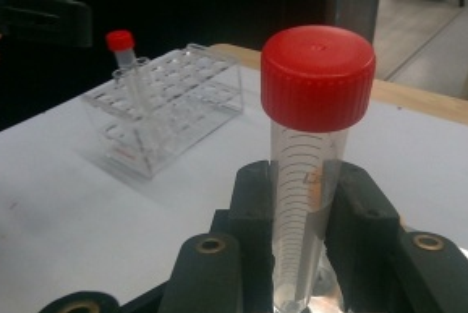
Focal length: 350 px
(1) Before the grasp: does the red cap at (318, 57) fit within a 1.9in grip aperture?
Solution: Yes.
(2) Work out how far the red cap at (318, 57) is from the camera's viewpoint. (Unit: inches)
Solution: 2.4in.
